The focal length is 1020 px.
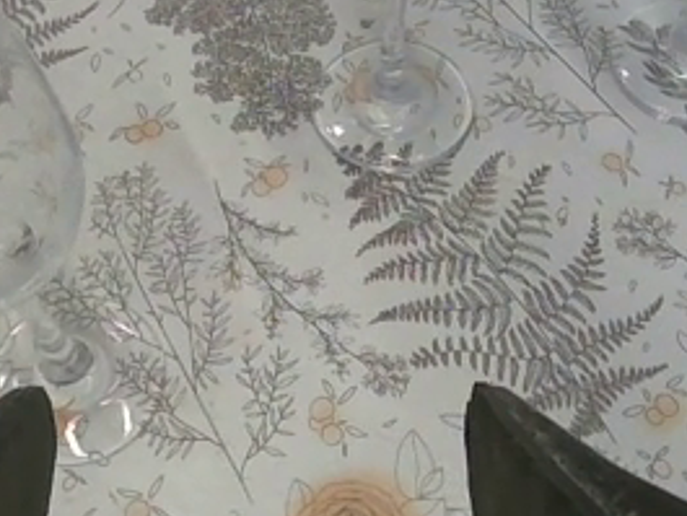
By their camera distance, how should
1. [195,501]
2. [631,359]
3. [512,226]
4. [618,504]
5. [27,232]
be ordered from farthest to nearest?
[512,226]
[631,359]
[195,501]
[27,232]
[618,504]

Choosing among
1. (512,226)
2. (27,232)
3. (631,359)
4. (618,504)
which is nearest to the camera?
(618,504)

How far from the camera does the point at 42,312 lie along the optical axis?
40.0 cm

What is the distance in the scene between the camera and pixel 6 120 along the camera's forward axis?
228mm

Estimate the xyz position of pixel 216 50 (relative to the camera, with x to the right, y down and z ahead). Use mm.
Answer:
(-58, -94, 463)

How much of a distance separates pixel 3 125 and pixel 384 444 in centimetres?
19.7

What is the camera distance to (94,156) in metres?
0.437

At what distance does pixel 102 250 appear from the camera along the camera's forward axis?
16.30 inches

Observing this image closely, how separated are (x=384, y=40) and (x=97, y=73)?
0.429 ft

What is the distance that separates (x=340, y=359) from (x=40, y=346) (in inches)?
4.64

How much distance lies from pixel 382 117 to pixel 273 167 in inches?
2.00

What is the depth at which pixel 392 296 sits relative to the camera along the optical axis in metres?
0.401

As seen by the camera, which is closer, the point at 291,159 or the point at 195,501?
the point at 195,501

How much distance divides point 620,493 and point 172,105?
373mm

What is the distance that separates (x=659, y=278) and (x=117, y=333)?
0.211m

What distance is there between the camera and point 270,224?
418mm

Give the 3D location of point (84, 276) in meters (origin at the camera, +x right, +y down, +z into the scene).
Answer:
(-0.106, 0.007, 0.408)

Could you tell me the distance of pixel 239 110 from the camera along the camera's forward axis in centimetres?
44.6

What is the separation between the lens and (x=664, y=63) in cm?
45.0

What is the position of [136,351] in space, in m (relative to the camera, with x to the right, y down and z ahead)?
(-0.081, 0.036, 0.391)

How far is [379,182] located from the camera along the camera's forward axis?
427 millimetres

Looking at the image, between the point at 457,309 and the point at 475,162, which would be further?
the point at 475,162

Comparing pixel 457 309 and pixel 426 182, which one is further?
pixel 426 182
